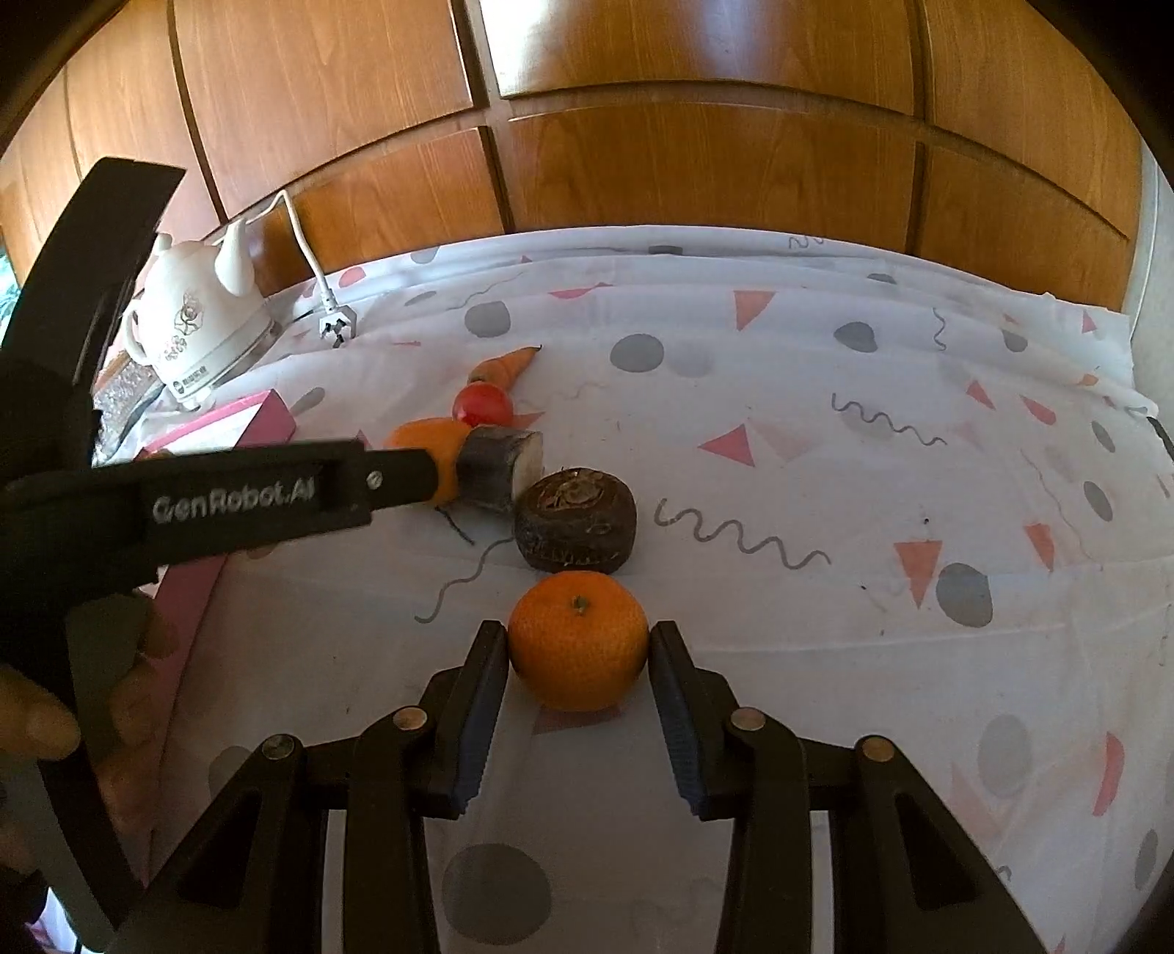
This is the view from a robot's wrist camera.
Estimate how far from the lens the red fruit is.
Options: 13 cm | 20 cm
20 cm
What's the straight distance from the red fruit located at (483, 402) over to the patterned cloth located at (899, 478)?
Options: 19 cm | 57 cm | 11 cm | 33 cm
19 cm
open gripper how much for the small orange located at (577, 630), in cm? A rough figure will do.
4 cm
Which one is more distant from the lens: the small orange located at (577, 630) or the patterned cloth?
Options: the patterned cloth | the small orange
the patterned cloth
